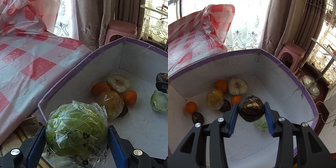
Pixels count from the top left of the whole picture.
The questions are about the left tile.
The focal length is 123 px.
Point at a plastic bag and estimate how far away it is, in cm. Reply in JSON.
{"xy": [76, 130], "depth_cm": 9.0}
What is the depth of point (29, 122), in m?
0.19
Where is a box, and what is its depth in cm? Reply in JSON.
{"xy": [124, 40], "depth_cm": 30.1}
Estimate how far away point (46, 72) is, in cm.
22.0
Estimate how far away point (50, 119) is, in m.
0.11
